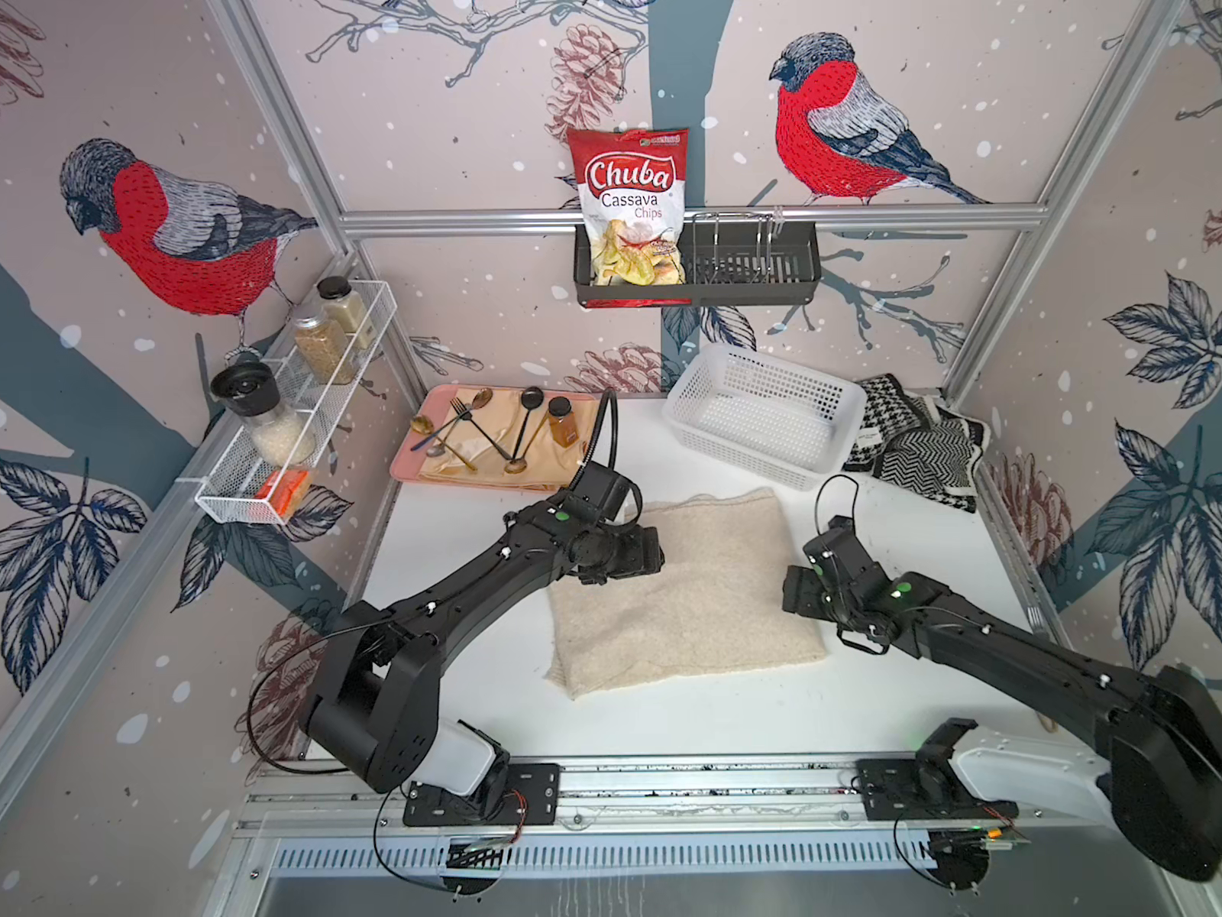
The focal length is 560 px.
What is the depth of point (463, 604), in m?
0.49
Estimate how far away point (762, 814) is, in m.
0.73
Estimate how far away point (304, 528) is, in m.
0.88
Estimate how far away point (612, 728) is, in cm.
82.9
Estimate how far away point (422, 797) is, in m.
0.74
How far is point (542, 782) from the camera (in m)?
0.75
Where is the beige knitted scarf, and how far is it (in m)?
(713, 602), 0.899 m
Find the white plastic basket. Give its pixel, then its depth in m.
(763, 419), 1.189 m
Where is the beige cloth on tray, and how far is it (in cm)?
(484, 436), 115.4 cm
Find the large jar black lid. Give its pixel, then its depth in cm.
(277, 438), 68.5 cm
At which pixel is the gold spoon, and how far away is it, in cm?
(421, 424), 116.3 cm
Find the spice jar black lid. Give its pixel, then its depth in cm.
(346, 310), 81.9 cm
